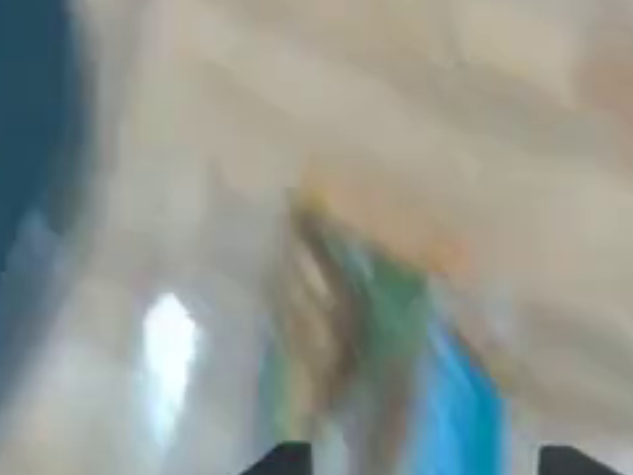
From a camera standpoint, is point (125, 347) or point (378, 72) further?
point (378, 72)

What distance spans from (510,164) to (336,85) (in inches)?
2.17

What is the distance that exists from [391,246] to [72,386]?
0.091 m

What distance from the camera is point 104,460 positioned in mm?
201

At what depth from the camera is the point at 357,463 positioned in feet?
0.591

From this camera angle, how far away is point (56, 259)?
217 millimetres

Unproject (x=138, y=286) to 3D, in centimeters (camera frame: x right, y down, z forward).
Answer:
(-4.5, 1.3, 21.8)

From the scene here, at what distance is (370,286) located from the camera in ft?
0.653

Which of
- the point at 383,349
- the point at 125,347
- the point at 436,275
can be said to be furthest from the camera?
the point at 436,275

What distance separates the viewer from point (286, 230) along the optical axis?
231mm

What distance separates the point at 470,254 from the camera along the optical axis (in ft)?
0.782

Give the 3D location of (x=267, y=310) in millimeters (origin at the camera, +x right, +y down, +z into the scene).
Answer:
(-12, 19, 222)

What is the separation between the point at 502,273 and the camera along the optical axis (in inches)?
9.38

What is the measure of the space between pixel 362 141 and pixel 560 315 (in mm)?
74

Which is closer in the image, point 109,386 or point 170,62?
point 109,386

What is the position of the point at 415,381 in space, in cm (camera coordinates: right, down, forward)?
(2.2, 3.2, 18.7)

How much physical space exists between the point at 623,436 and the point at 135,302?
135 mm

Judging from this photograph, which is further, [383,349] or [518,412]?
[518,412]

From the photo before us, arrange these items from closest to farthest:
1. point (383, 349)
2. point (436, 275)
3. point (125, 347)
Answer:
point (383, 349) < point (125, 347) < point (436, 275)

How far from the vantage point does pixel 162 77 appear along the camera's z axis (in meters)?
0.242

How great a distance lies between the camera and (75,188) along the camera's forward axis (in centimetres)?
22.5

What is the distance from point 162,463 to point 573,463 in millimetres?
129

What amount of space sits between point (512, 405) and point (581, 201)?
6.6 centimetres
